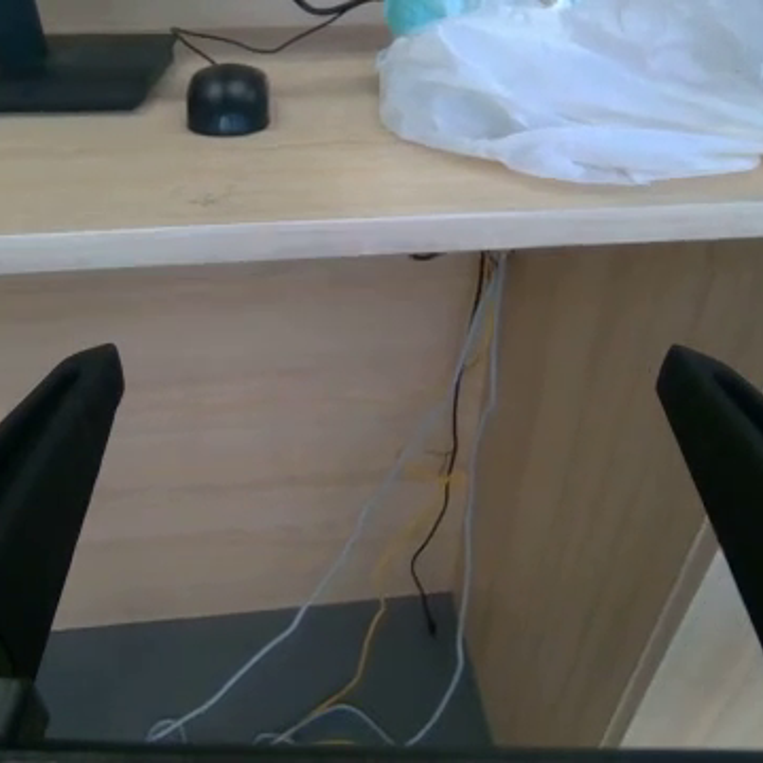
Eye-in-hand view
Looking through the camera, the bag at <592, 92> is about 346 mm away.
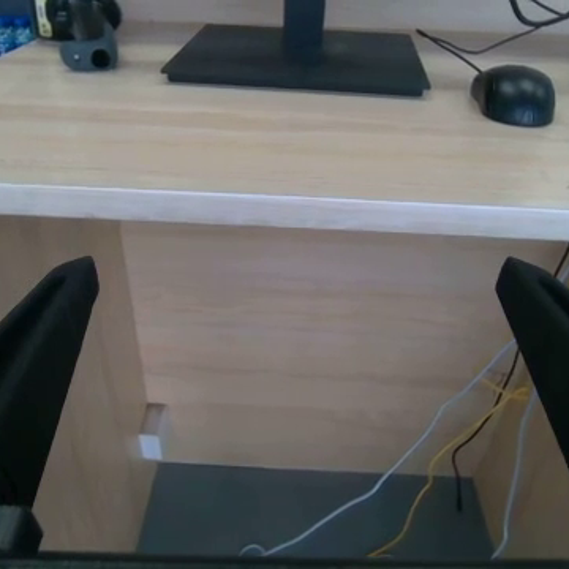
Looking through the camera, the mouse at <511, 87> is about 379 mm away.
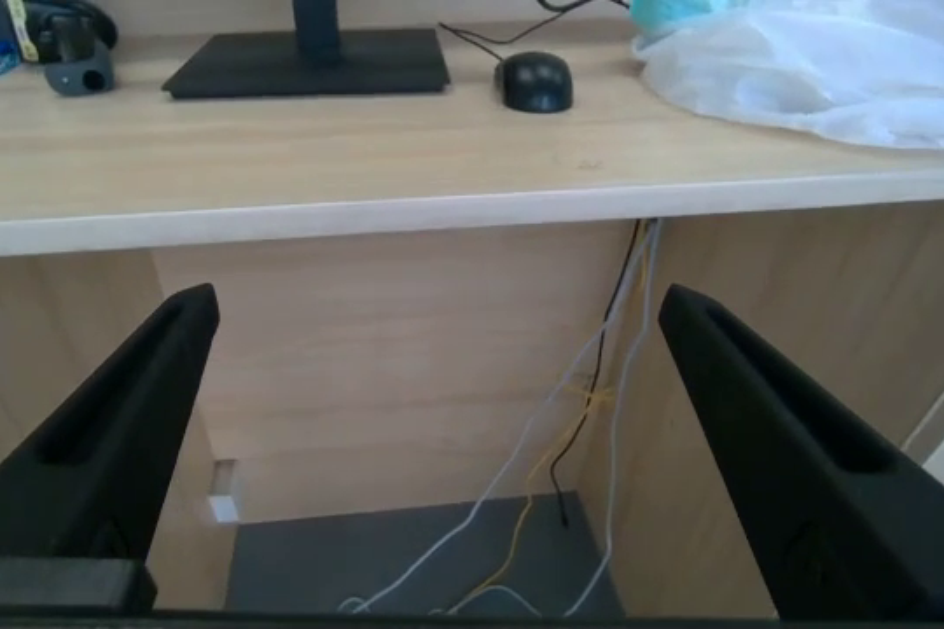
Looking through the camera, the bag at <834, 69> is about 348 mm away.
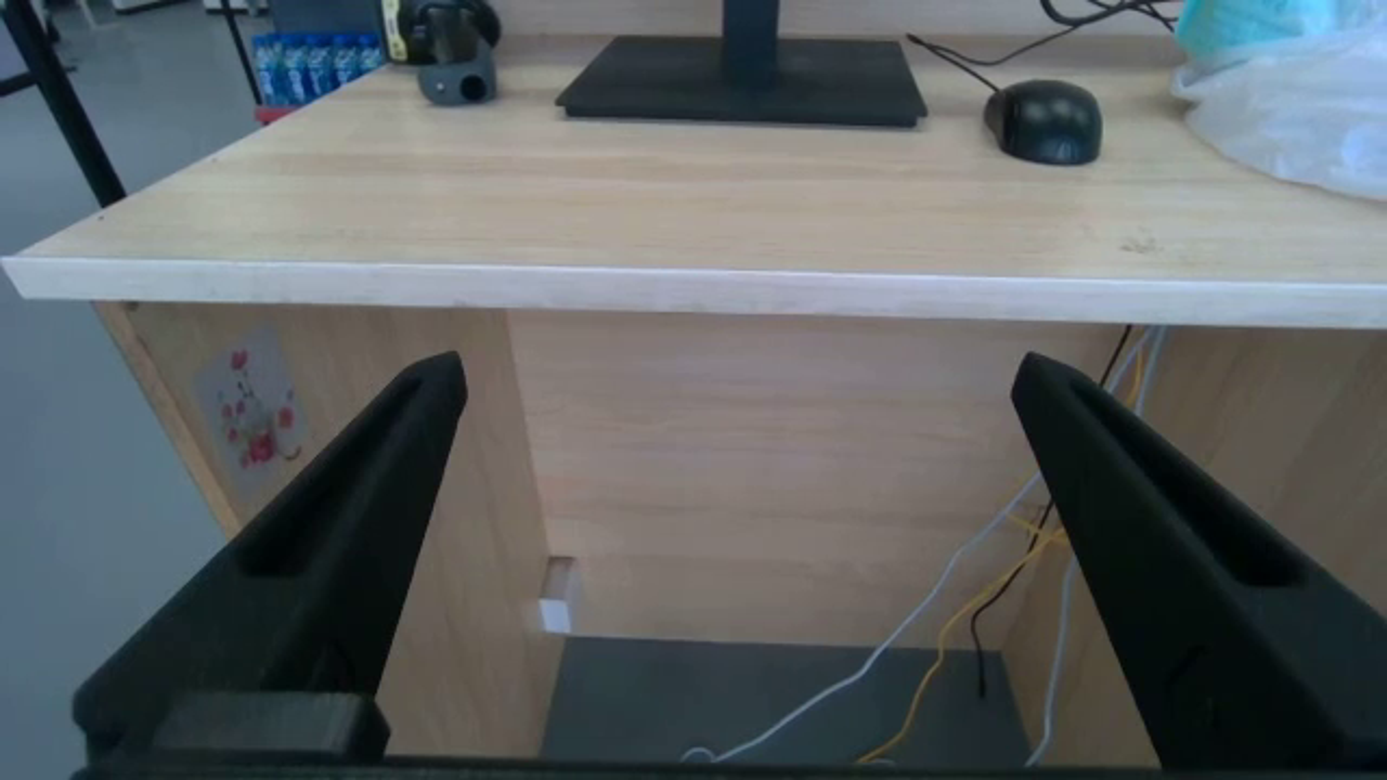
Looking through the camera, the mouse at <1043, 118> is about 372 mm away.
